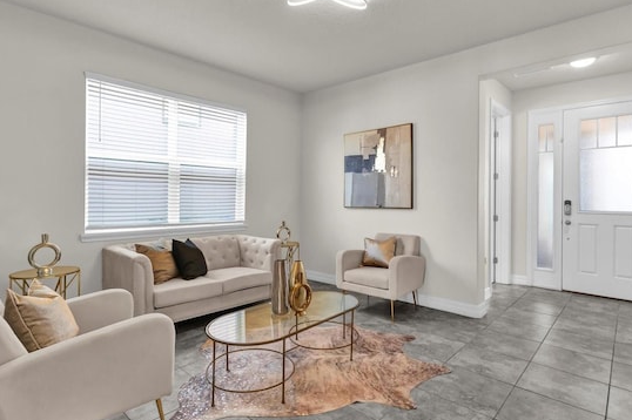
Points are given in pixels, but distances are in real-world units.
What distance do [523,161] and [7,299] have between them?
5.62 meters

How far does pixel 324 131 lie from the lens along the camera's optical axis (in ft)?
17.1

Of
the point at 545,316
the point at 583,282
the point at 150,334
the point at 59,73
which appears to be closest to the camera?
the point at 150,334

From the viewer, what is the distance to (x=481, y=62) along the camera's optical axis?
3.69 meters

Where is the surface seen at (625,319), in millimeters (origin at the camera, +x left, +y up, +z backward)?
(-3154, -1116, -3718)

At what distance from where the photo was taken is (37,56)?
3129 mm

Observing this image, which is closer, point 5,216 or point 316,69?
point 5,216

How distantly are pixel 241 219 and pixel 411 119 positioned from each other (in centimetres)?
249

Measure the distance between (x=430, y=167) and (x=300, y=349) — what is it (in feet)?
8.03

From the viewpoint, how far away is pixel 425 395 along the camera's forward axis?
2312 millimetres

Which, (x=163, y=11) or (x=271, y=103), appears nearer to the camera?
(x=163, y=11)

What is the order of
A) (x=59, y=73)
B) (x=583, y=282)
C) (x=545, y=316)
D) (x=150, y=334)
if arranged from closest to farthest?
(x=150, y=334), (x=59, y=73), (x=545, y=316), (x=583, y=282)

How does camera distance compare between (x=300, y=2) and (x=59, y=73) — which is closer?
(x=300, y=2)

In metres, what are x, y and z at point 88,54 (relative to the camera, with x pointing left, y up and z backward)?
(2.14, 1.47, -3.40)

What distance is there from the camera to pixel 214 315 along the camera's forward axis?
3.95m

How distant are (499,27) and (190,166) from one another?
3506 mm

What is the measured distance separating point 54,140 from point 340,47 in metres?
2.86

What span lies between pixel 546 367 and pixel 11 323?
10.9 feet

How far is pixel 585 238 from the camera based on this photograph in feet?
15.1

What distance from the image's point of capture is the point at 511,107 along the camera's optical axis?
513cm

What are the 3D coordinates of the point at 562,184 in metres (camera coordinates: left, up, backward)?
(-3.24, 0.34, -4.76)

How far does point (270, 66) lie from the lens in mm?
4345

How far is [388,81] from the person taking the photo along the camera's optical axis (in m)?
4.49
